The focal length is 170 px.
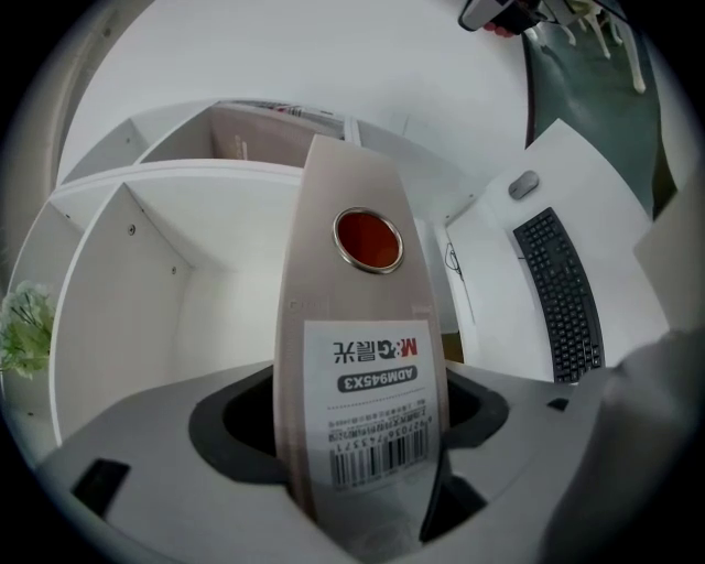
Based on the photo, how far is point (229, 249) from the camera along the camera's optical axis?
24.0 centimetres

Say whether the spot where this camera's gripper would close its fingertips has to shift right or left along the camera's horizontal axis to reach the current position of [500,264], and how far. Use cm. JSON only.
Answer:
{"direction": "right", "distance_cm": 44.5}

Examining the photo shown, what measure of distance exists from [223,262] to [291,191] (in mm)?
221

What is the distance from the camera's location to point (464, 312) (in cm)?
49.0

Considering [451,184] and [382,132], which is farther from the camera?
[451,184]

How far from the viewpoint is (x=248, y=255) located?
264 mm

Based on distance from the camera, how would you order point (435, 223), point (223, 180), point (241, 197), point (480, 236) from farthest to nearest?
point (435, 223)
point (480, 236)
point (241, 197)
point (223, 180)

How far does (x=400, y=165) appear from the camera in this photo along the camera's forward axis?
41.3cm

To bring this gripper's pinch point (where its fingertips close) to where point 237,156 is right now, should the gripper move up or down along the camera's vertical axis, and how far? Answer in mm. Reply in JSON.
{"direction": "up", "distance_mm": 307}

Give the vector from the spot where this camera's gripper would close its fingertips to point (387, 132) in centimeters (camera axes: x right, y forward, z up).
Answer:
(7.4, 21.6, 41.5)

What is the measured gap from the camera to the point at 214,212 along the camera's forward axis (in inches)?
6.49

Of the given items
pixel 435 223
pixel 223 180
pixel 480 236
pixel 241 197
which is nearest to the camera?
pixel 223 180

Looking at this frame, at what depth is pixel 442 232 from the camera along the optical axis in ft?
2.006

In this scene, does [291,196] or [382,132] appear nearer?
[291,196]

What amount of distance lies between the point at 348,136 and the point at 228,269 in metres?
0.340

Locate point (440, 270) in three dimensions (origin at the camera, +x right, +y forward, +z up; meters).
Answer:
(0.351, 0.632, 0.038)

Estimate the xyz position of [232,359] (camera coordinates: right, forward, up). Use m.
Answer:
(-0.227, 0.254, -0.151)

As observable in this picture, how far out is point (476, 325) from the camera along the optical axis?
0.472m

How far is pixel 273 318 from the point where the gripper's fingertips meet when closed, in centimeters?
26.4

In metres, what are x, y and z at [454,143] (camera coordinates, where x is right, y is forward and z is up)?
(0.274, 0.337, 0.372)

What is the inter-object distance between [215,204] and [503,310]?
684 mm

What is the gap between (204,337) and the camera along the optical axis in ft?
0.804

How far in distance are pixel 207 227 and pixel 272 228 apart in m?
0.098

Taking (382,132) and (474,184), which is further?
(474,184)

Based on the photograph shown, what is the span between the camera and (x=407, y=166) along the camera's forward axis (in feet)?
1.363

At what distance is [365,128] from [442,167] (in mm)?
255

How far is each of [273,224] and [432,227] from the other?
24.72 inches
